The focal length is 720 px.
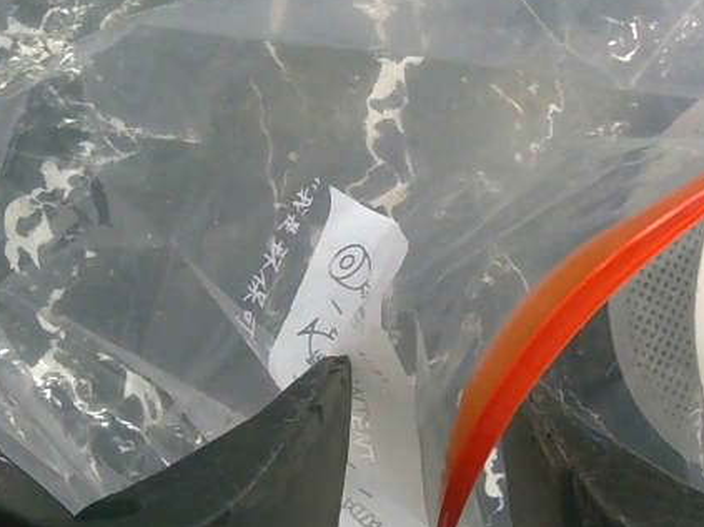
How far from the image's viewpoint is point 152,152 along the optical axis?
275mm

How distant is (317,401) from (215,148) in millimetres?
181

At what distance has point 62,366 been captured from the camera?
10.90 inches

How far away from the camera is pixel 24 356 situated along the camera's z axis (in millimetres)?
275

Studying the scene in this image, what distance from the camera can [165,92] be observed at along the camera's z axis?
0.898ft

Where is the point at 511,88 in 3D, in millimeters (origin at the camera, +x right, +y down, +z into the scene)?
(65, -71, 290)

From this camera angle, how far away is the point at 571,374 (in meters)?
0.303

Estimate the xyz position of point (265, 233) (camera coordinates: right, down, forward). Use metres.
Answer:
(-0.032, -0.011, 0.282)

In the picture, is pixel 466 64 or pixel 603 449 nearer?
pixel 603 449

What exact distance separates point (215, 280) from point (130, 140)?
5.9 cm

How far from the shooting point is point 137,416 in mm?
282

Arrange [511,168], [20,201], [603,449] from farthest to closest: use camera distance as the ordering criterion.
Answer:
[511,168]
[20,201]
[603,449]

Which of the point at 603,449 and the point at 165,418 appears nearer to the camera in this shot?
the point at 603,449

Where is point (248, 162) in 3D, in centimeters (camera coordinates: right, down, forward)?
(-3.8, -3.8, 28.0)

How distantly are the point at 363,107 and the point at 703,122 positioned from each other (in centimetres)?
14.2

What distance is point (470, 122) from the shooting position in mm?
289

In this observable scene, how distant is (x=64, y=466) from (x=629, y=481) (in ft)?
0.816

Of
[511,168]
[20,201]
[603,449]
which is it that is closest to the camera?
[603,449]

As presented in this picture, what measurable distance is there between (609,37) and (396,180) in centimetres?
10.7

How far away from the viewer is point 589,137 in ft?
0.962

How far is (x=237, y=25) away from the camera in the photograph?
275 millimetres

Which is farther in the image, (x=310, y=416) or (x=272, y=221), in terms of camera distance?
(x=272, y=221)

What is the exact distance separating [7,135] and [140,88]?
4.8cm
